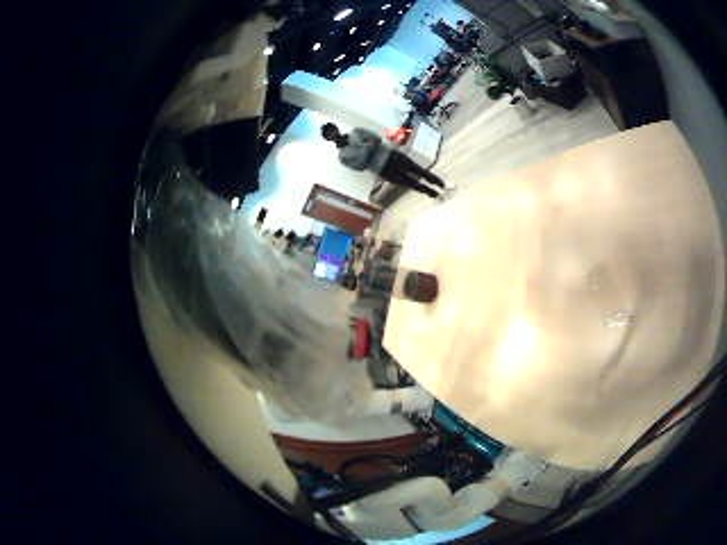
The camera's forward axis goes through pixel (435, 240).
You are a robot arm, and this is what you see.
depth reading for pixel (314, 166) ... 348 centimeters
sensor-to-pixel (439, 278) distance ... 63 centimeters
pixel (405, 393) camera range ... 48 centimeters
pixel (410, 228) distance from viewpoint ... 99 centimeters
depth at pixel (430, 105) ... 371 centimeters
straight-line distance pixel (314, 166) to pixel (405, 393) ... 484 centimeters
